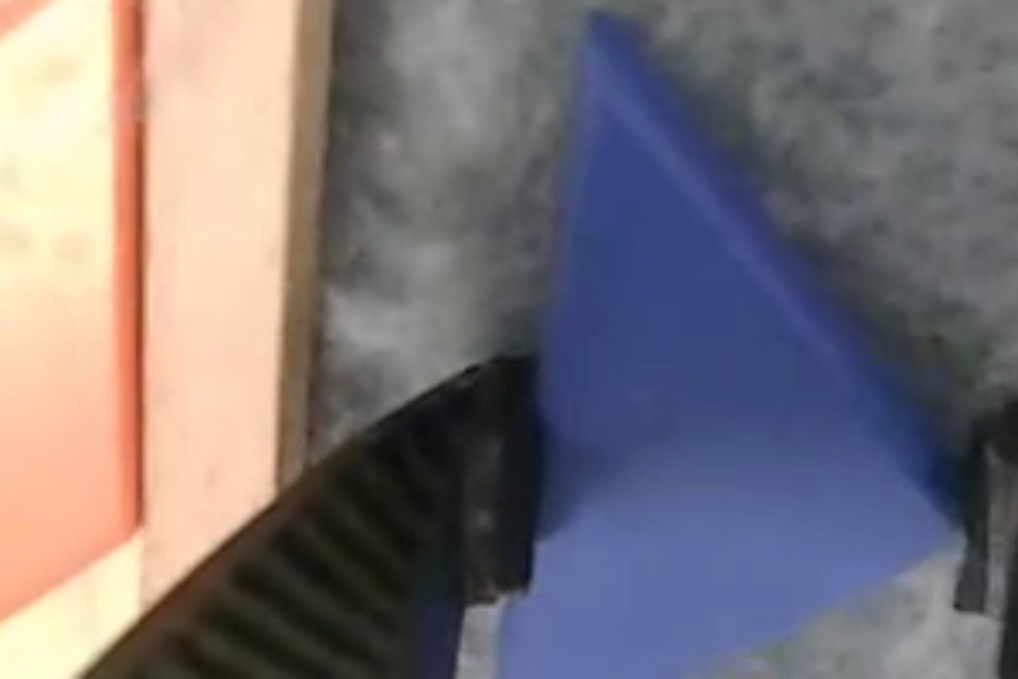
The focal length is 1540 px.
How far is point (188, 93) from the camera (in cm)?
10.2
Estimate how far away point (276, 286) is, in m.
0.109
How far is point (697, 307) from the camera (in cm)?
11.3
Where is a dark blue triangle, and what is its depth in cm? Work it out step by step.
Location: (700, 415)
Opposite edges: (539, 391), (939, 445)
Size in the image = √((939 - 539)² + (445 - 391)²) = 404 px
True size ≈ 3.1 cm
Distance = focal length × true size / size in the image = 1540 × 3.1 / 404 = 11.8 cm
